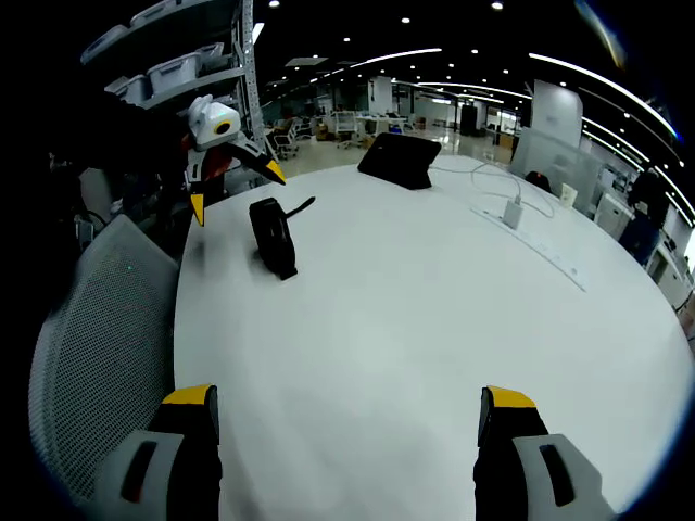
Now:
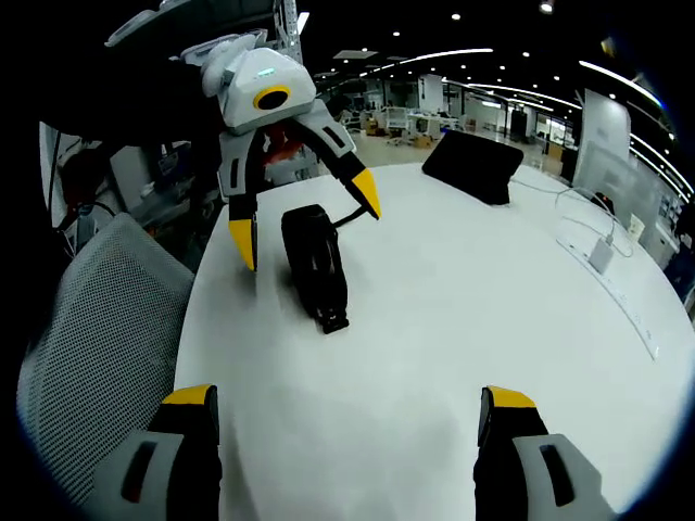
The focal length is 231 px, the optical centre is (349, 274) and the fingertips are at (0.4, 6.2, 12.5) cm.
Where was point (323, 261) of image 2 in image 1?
[277, 229]
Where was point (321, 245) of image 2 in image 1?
[276, 220]
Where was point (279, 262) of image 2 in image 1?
[248, 246]
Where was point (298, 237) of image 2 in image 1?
[263, 218]
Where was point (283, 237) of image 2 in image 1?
[251, 219]
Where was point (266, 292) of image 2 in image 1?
[241, 267]
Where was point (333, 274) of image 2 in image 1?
[287, 240]
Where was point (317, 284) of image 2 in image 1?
[276, 250]
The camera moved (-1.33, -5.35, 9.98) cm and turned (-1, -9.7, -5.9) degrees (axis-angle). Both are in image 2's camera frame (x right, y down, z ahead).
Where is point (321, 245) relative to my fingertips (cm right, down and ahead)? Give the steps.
In image 1: (276, 220)
Lens distortion: too large to triangulate
Depth ~ 19.0 cm
Right of the camera = (x - centre x) * depth / focal length = (321 - 349) * 19.0 / 231 = -2.3 cm
Down from the camera = (y - centre y) * depth / focal length = (245 - 274) * 19.0 / 231 = -2.4 cm
From the fingertips = (right, down, depth) - fingertips = (-2.3, -2.4, 19.0) - (0.4, 6.2, 12.5) = (-2.7, -8.6, 6.5) cm
Between the fingers? no
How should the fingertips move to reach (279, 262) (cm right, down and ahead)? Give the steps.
In image 1: (248, 246)
Lens distortion: too large to triangulate
Depth ~ 28.4 cm
Right of the camera ~ -8.9 cm
Down from the camera ~ -1.6 cm
From the fingertips = (right, down, depth) - fingertips = (-8.9, -1.6, 28.4) - (0.4, 6.2, 12.5) = (-9.3, -7.8, 15.9) cm
Between the fingers? no
